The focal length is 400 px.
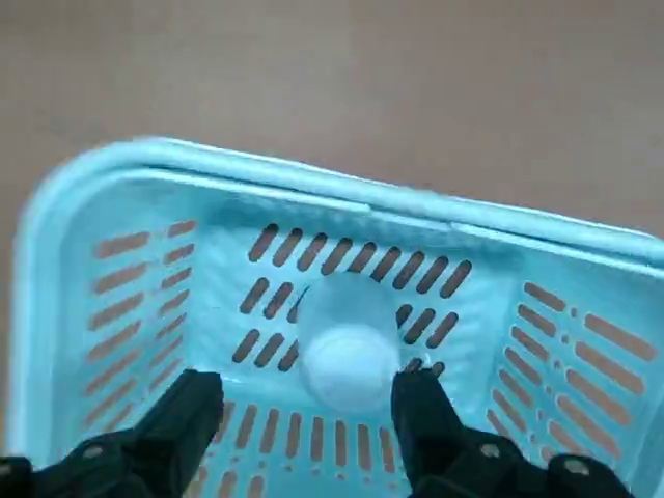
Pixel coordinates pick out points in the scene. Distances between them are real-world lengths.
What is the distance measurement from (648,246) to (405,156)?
0.173 meters

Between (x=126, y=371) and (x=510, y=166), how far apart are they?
11.34 inches

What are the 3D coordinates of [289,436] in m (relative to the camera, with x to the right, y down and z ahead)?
(-0.032, 0.129, 0.281)

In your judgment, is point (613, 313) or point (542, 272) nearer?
point (613, 313)

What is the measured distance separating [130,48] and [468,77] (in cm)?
23.9

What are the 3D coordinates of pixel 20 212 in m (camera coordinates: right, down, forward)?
(-0.235, -0.031, 0.297)

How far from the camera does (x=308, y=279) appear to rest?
304 mm

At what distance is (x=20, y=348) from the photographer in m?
0.151

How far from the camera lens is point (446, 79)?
0.283 meters

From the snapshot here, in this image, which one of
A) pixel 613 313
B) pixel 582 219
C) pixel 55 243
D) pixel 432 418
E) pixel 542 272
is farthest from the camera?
pixel 582 219

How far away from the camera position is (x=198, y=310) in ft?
1.006

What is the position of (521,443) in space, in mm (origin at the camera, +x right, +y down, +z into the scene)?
(124, 127, 266)

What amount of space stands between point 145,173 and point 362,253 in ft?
0.604

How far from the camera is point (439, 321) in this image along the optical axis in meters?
0.311

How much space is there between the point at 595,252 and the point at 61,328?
0.686ft

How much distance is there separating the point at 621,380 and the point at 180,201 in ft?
0.834

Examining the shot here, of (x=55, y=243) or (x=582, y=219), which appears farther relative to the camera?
(x=582, y=219)

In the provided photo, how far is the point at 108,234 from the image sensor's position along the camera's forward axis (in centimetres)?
17.4

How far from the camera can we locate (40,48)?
27.7 centimetres

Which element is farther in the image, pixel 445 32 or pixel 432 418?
pixel 445 32

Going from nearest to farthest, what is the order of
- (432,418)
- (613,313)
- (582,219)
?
(432,418)
(613,313)
(582,219)

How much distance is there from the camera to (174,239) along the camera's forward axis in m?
0.249

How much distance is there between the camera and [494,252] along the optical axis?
0.979 ft
